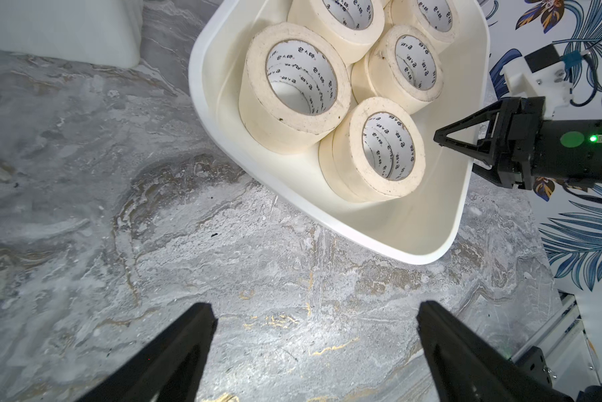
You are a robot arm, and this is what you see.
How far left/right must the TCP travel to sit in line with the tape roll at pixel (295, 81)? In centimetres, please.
left: 2.5
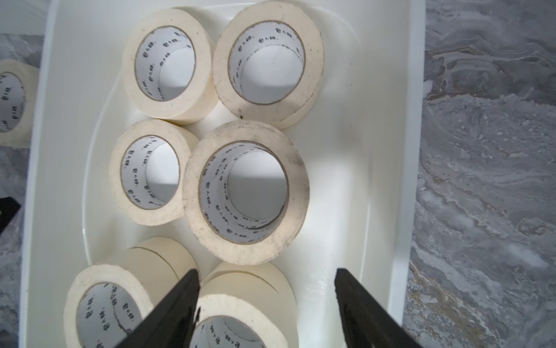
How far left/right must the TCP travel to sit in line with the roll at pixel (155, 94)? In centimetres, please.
left: 14.9
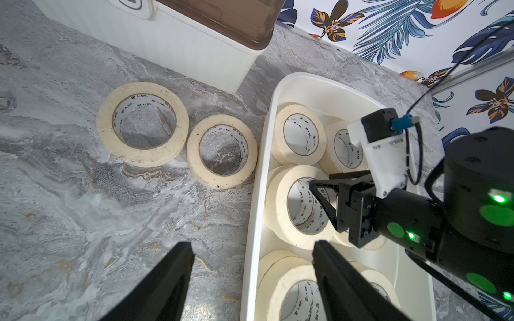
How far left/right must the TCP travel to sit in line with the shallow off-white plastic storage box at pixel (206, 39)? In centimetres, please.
left: 6.1
